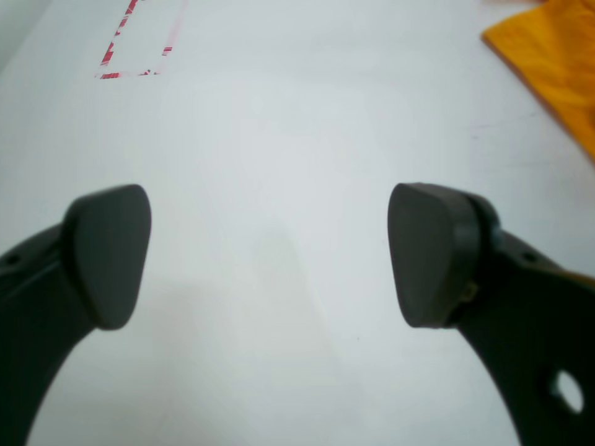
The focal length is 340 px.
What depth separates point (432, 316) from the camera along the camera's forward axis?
8.1 cm

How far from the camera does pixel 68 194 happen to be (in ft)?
0.928

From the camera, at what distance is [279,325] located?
201mm

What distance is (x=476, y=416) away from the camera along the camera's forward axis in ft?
0.544

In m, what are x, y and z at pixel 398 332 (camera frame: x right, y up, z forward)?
(0.056, -0.061, 0.190)

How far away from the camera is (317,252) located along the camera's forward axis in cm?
22.1

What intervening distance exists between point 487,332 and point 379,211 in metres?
0.158

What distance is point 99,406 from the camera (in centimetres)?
19.0

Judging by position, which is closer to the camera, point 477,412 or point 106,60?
point 477,412

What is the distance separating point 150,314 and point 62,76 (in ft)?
1.131

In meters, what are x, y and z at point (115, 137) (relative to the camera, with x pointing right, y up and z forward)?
(-0.173, 0.082, 0.311)

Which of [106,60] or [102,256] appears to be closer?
[102,256]

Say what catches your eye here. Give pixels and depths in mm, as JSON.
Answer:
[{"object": "red rectangle", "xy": [136, 43], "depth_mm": 391}]

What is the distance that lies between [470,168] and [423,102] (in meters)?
0.070

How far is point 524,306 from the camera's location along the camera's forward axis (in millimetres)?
66

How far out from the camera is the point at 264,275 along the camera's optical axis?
0.218 meters

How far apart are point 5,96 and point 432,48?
1.581 ft

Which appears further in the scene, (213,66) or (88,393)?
(213,66)
